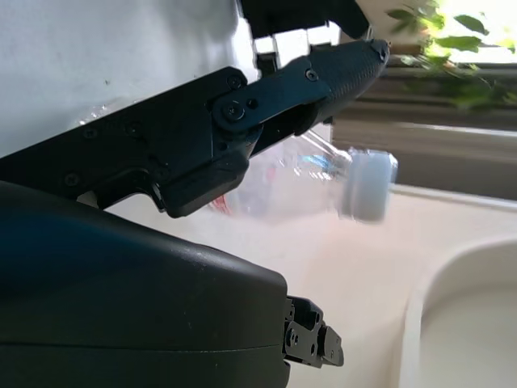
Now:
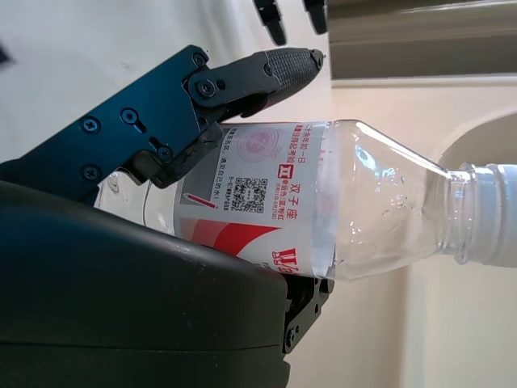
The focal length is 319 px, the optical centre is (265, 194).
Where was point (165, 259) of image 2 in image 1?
on the gripper
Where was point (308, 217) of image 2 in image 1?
out of view
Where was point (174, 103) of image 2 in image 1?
moved
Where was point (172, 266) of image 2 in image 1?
on the gripper
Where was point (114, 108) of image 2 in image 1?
on the gripper
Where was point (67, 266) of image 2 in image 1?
on the gripper
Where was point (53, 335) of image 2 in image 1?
on the gripper
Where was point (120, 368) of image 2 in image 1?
on the gripper
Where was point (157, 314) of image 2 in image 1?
on the gripper
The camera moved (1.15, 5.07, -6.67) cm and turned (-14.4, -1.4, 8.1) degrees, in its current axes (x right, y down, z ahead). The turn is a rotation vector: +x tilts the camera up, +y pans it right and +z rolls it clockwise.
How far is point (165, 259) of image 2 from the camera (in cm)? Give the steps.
Match in image 1: it moves with the camera, so can't triangulate
Depth ≈ 6.1 cm
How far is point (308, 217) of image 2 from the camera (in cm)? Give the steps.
Match in image 1: out of view, so can't triangulate
Depth ≈ 8.8 cm
